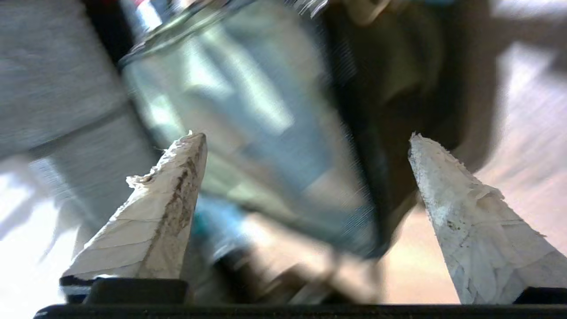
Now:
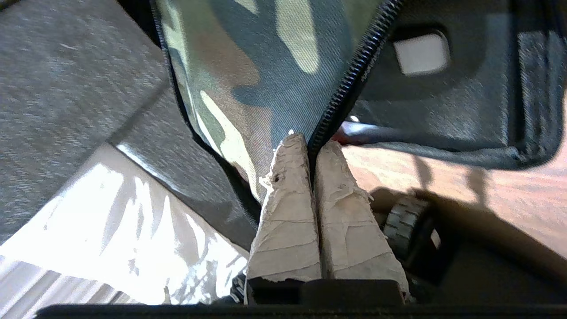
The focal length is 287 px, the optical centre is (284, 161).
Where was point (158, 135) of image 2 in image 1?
[85, 161]
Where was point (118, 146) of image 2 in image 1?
[34, 161]
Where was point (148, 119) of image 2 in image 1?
[80, 142]
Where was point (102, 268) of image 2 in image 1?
out of view
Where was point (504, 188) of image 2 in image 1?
[393, 285]
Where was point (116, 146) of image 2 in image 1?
[31, 161]
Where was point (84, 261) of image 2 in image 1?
out of view
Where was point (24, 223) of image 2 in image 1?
out of view
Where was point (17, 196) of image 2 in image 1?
out of view
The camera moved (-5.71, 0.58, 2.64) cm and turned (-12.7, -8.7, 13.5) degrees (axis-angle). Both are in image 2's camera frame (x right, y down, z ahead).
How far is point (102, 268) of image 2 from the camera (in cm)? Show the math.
Same point in image 1: out of view, so can't triangulate
Depth by eye ≈ 63.1 cm
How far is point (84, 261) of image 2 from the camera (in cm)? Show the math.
Same point in image 1: out of view, so can't triangulate
Depth by eye ≈ 60.8 cm
